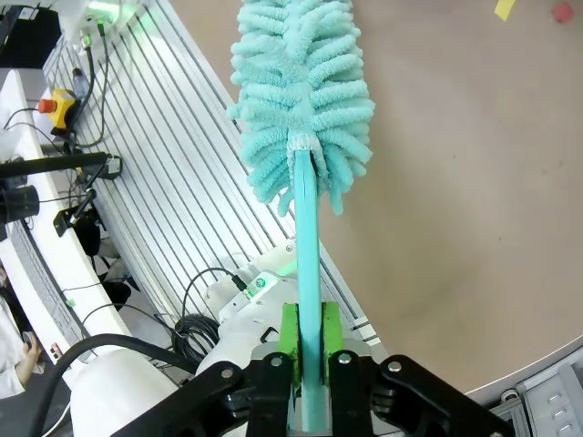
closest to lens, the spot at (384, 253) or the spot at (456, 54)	The spot at (456, 54)
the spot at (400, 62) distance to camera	30 centimeters
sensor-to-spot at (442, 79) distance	28 centimeters
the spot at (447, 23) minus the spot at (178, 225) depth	-42 centimeters
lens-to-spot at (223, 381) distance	9 centimeters
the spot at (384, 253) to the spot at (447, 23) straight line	26 centimeters
